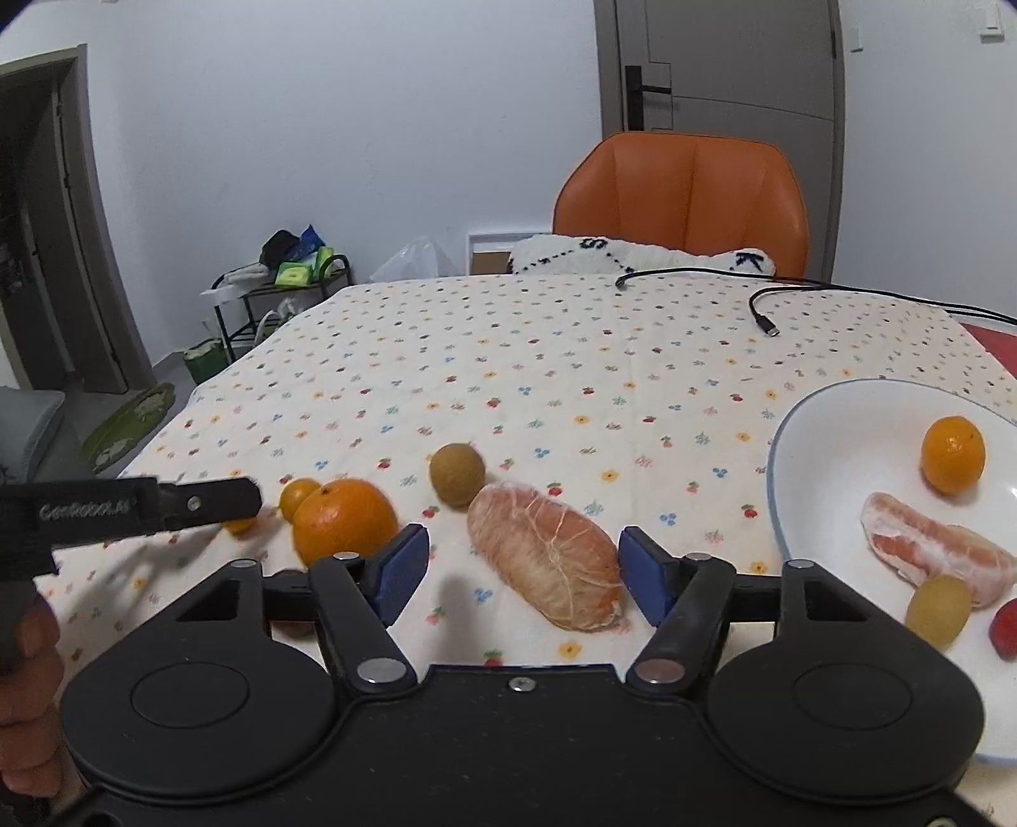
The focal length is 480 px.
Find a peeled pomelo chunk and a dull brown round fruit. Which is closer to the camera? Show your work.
Peeled pomelo chunk: at (546, 555), depth ≈ 16.2 cm
Dull brown round fruit: at (456, 473), depth ≈ 20.0 cm
Compare the depths: 16.2 < 20.0
Answer: peeled pomelo chunk
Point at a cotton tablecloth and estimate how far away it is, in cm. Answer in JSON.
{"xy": [573, 356], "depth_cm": 31.8}
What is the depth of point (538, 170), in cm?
146.6
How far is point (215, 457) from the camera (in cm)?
24.8
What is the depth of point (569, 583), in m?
0.153
